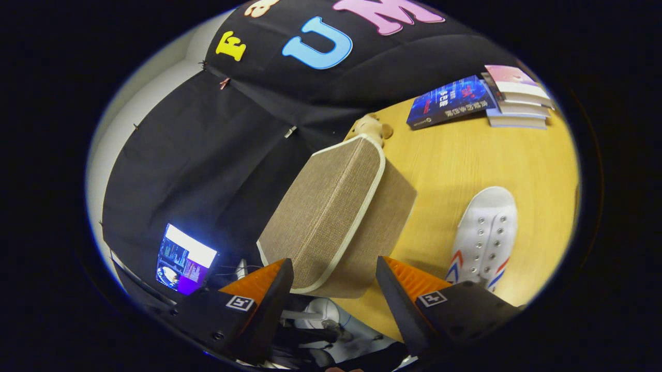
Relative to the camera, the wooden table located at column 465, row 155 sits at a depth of 25.6cm.
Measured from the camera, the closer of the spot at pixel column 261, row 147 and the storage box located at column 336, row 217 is the storage box located at column 336, row 217.
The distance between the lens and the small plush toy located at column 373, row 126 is 51.5cm.
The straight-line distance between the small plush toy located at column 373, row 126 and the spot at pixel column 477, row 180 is 39.4cm.
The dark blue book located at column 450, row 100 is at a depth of 28.4cm.
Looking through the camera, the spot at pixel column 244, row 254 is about 85.0cm away.
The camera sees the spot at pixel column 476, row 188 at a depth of 20.8cm.
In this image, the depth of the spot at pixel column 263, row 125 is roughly 94.5cm.
